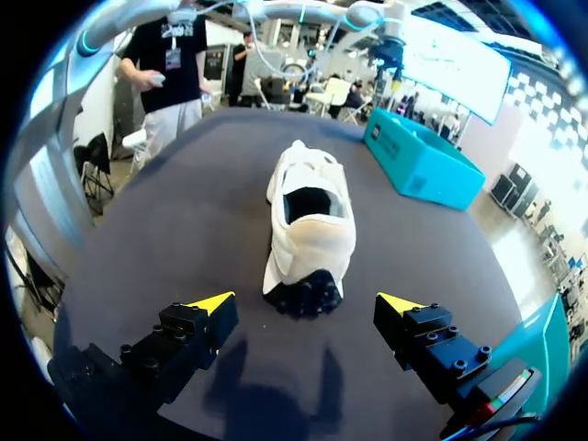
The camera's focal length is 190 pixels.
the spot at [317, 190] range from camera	8 inches
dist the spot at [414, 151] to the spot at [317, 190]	12 inches
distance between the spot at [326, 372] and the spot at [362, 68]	277 inches
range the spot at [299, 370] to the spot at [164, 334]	6 inches
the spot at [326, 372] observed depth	6 inches
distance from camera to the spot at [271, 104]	91 inches
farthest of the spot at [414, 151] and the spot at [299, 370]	The spot at [414, 151]
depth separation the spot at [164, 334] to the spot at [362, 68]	176 inches
